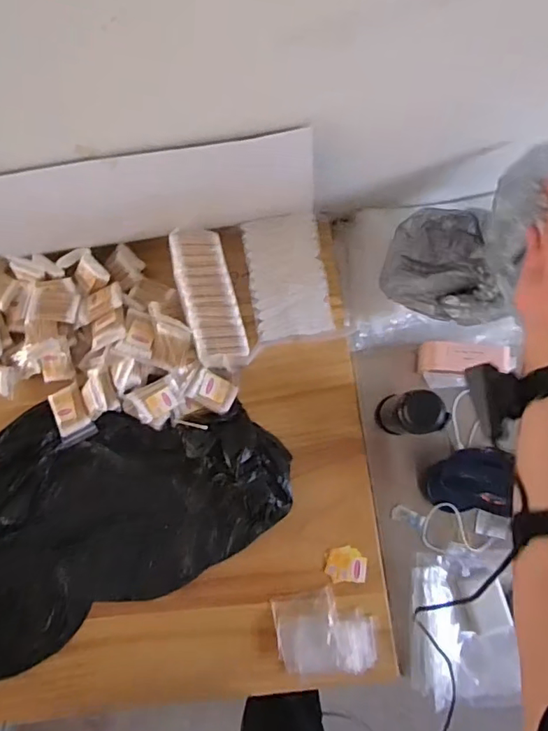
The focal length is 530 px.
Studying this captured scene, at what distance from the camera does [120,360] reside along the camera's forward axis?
32.77 inches

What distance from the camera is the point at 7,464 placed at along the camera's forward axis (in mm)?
884

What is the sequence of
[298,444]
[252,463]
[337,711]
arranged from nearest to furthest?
[252,463] < [298,444] < [337,711]

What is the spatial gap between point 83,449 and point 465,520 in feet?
2.157

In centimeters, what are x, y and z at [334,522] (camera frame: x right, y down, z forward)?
(9.9, 25.7, 86.2)

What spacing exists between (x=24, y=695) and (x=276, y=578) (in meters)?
0.469

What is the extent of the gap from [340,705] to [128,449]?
902mm

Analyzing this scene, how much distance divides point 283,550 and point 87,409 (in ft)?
1.314

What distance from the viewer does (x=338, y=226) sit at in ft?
3.073

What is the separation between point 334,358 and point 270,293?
163mm

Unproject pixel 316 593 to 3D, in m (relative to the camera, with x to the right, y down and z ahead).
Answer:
(0.068, 0.366, 0.845)

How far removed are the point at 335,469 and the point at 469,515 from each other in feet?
0.798

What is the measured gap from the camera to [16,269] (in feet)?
2.879

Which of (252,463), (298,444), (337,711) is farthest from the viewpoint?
(337,711)

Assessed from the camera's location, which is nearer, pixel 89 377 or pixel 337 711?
pixel 89 377

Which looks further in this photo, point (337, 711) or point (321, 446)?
point (337, 711)

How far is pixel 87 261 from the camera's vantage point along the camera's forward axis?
0.846 metres

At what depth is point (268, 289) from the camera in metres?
0.829

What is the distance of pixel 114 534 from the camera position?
0.888m

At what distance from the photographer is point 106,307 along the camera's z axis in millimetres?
854

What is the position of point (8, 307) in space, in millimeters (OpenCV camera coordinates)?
(-456, -99, 903)

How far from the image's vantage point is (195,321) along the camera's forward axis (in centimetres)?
79.1
